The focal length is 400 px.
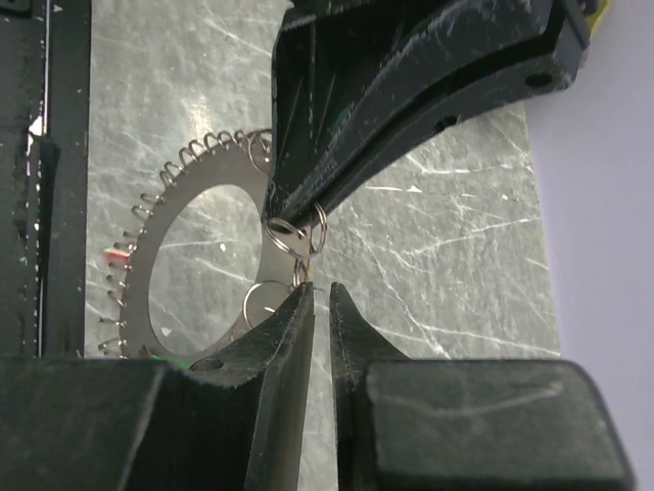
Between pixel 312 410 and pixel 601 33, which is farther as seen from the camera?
pixel 601 33

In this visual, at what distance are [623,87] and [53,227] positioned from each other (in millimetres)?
793

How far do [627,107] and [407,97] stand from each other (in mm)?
666

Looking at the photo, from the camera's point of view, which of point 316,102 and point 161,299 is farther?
point 161,299

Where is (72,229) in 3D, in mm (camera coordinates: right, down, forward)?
(-258, -14, 392)

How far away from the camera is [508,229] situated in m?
0.679

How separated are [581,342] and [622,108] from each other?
380 millimetres

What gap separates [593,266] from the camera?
65.7cm

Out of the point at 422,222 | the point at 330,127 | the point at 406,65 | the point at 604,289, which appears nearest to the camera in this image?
the point at 406,65

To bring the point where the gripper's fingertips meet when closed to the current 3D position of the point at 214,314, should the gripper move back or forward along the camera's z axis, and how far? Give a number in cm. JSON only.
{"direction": "forward", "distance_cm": 28.7}

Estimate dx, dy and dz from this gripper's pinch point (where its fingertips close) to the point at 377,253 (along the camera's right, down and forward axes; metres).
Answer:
(0.064, -0.005, 0.399)

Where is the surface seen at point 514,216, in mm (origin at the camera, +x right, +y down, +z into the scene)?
(311, -47, 691)

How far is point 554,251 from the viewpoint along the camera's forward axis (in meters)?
0.717

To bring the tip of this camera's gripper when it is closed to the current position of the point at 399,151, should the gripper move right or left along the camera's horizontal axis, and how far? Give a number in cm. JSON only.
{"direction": "right", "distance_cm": 3.0}

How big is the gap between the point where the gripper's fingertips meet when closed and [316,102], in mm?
72

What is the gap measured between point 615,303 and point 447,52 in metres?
0.672

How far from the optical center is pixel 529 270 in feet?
2.255

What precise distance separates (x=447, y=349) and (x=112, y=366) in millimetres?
589

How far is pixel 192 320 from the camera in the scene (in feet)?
1.396

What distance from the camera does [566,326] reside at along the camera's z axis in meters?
0.694

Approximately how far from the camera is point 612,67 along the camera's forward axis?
633 mm

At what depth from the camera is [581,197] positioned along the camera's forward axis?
0.674m

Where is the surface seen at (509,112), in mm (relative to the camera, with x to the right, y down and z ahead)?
(321, -241, 732)

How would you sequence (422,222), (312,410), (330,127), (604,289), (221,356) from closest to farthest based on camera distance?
1. (221,356)
2. (330,127)
3. (312,410)
4. (422,222)
5. (604,289)

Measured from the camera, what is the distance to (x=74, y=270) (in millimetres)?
387

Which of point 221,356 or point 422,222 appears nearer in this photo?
point 221,356

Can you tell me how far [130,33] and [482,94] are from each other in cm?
45.7
